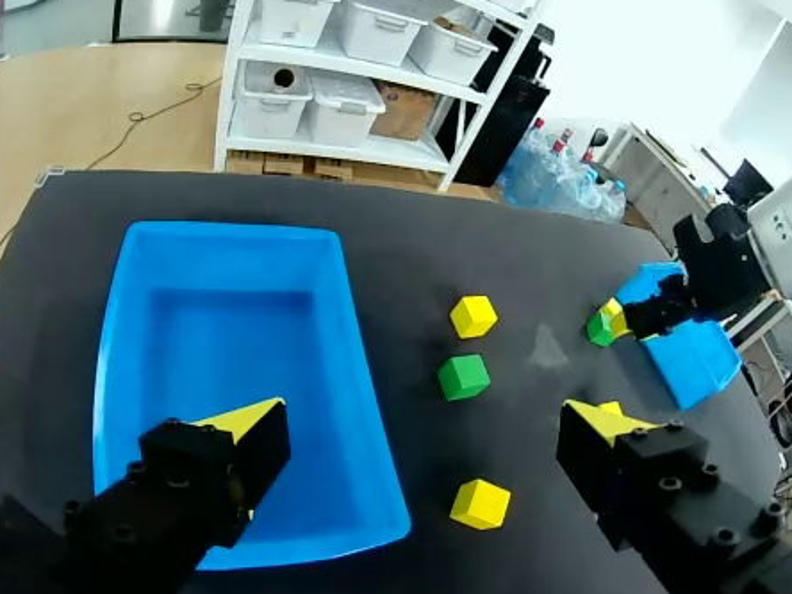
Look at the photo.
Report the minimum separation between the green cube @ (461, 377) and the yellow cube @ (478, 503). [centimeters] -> 7.6 cm
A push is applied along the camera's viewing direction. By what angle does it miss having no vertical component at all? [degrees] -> 47 deg
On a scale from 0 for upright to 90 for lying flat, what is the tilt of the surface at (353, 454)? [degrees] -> 6 deg
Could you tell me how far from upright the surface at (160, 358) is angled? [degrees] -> 88 deg
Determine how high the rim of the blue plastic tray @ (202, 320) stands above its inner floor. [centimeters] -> 6.6 cm
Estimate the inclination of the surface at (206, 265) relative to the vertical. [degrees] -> 3 deg
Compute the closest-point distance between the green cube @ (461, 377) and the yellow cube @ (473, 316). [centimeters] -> 3.9 cm
